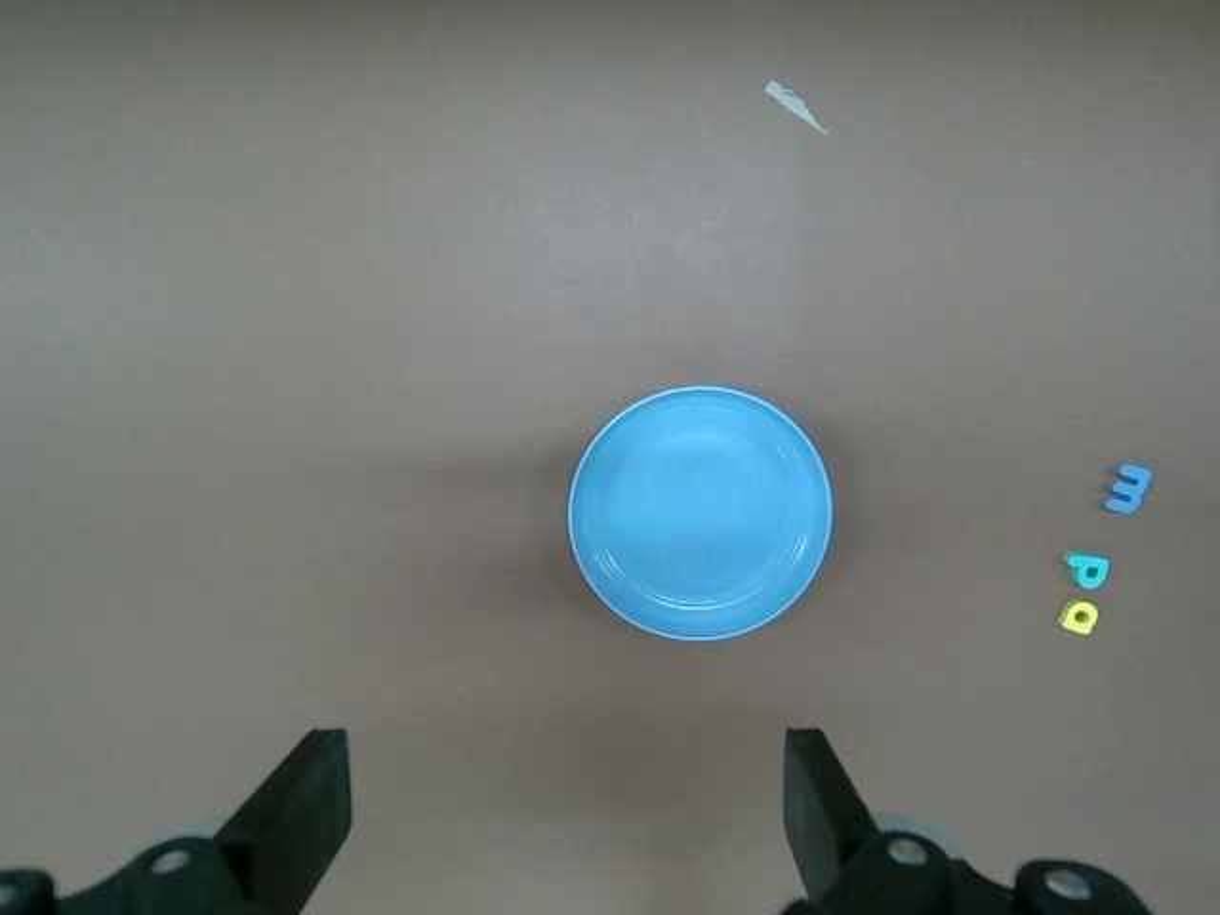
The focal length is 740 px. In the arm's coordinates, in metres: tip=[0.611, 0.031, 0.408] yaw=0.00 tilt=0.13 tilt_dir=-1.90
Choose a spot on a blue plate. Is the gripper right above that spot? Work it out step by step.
Blue plate: pixel (700, 511)
Spot straight below the gripper: (624, 434)
Gap right in the picture ≈ 0.058 m
Gap up in the picture ≈ -0.062 m
Picture right, in the arm's axes = (cos(yaw), sin(yaw)) = (cos(0.00), sin(0.00)) = (1.000, 0.000)
Picture up, in the arm's axes = (-sin(yaw), cos(yaw)) = (0.000, 1.000)
Move = gap right × picture right + gap up × picture up = 0.058 × (1.000, 0.000) + (-0.062) × (0.000, 1.000) = (0.058, -0.062) m
Goal = tip + move = (0.611, 0.031) + (0.058, -0.062) = (0.669, -0.031) m
Distance to move = √(0.058² + (-0.062)²) = 0.085 m
Lined up (within 0.02 m)? 0.085 ≥ 0.02, so no
